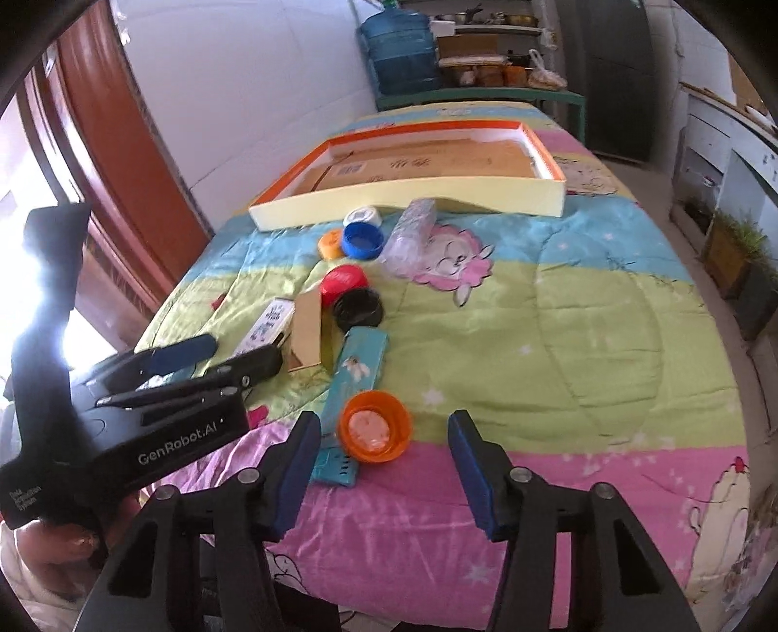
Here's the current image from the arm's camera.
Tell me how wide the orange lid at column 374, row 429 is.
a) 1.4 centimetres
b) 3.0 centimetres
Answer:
b
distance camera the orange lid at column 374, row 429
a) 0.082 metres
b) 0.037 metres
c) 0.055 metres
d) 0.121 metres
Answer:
d
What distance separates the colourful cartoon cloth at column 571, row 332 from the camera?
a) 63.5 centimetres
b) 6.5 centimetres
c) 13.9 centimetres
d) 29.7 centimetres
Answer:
c
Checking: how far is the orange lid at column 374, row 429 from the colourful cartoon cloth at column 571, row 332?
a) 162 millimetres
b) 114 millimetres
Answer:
b
